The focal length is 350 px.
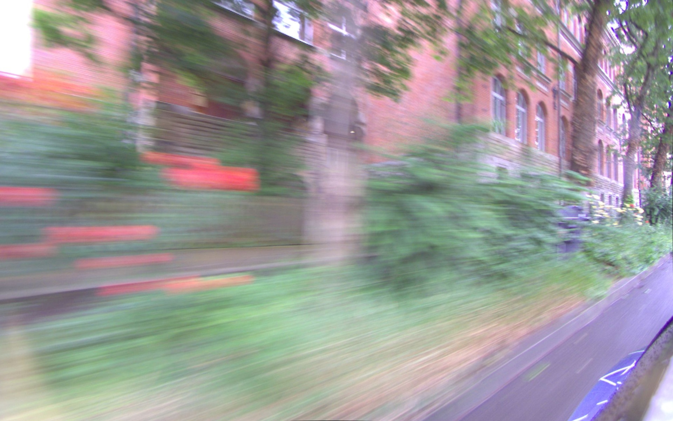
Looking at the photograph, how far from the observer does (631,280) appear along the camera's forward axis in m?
6.68

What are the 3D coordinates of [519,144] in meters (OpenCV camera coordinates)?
(9.50, -3.05, 17.66)

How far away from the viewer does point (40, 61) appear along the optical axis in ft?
5.49

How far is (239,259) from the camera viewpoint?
22.1ft

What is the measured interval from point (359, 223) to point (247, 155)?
5707 millimetres

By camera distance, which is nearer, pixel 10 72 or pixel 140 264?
pixel 10 72

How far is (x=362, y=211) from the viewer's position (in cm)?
408

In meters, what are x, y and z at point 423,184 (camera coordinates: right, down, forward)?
(1.24, -0.29, 4.72)

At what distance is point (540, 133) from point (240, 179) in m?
19.5

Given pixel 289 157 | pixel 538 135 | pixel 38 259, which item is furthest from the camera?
pixel 538 135

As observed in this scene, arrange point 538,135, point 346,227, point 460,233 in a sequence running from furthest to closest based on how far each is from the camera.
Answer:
1. point 538,135
2. point 460,233
3. point 346,227

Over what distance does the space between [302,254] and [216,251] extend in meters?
1.98

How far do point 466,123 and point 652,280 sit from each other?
6.71 meters

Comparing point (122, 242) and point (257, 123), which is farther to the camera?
point (257, 123)

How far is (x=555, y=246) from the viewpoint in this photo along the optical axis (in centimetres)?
572

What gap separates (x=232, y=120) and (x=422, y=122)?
16.8ft

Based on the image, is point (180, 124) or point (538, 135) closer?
point (180, 124)

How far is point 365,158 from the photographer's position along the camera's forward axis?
494cm

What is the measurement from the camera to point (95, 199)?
212 inches

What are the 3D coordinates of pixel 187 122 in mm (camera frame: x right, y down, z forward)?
(-5650, -3129, 13586)

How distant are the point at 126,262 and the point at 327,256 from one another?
415cm

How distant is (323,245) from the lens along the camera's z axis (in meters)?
8.05

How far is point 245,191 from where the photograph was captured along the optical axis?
773cm
